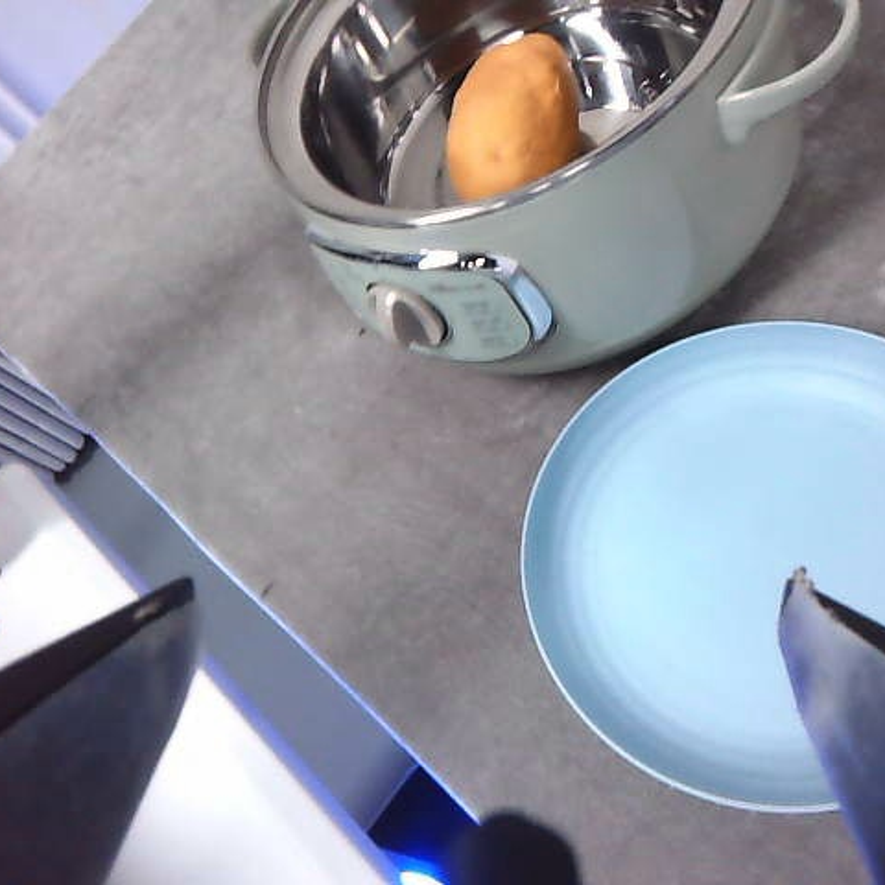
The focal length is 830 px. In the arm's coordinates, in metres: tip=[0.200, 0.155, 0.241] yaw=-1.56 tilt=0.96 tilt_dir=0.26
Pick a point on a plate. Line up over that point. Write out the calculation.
Plate: at (755, 533)
Spot straight below the gripper: (684, 804)
Error right in the picture ~ 0.043 m
Error up in the picture ~ 0.103 m
Picture right, in the arm's axes = (cos(yaw), sin(yaw)) = (cos(-1.56), sin(-1.56)) = (0.011, -1.000)
Picture up, in the arm's axes = (-sin(yaw), cos(yaw)) = (1.000, 0.011)
Move = error right * picture right + error up * picture up = 0.043 * (0.011, -1.000) + 0.103 * (1.000, 0.011) = (0.103, -0.042) m
New position = tip + move = (0.200, 0.155) + (0.103, -0.042) = (0.303, 0.113) m
Length of the move = sqrt(0.103**2 + (-0.042)**2) = 0.111 m
Already lined up (within 0.02 m)? 0.111 >= 0.02, so no
